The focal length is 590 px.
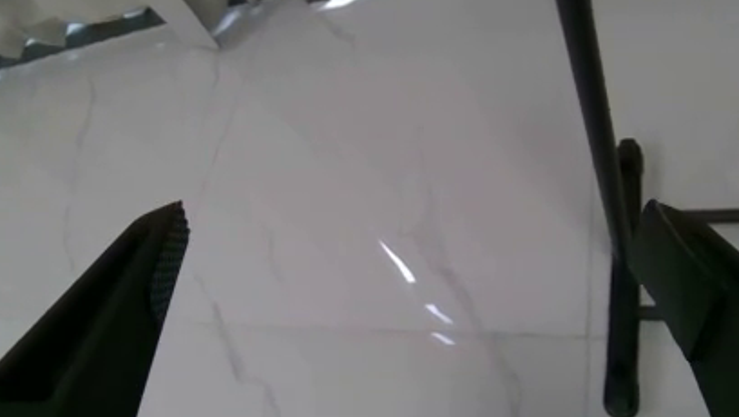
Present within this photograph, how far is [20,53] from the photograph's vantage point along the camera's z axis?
1.883 meters

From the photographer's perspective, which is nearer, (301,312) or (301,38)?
(301,312)

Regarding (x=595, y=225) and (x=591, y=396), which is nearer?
(x=591, y=396)

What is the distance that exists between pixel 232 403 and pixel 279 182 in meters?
0.439

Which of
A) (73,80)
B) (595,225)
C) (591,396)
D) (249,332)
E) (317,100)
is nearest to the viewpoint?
(591,396)

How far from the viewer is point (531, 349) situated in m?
0.815

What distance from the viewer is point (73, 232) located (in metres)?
1.359

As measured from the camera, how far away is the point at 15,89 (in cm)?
185.8

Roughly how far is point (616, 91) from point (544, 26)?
224 millimetres

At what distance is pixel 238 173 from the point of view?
124.0cm

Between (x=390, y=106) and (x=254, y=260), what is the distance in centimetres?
39.9

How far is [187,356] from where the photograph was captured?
3.413 feet

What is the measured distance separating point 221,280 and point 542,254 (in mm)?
585

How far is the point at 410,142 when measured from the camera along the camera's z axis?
110.3cm

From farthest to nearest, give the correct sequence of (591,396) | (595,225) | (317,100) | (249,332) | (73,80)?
1. (73,80)
2. (317,100)
3. (249,332)
4. (595,225)
5. (591,396)

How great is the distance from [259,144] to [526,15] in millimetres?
595

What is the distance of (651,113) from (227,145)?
2.753ft

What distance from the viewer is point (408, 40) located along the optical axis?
1.249 meters

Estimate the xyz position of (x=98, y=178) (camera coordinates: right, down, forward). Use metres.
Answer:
(-0.662, -0.072, 1.430)

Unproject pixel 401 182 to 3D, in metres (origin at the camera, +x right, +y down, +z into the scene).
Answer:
(0.056, -0.045, 1.062)

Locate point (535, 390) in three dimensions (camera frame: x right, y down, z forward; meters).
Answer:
(0.222, 0.246, 0.783)

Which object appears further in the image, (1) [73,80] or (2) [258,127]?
(1) [73,80]

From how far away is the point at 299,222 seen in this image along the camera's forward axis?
1106 millimetres
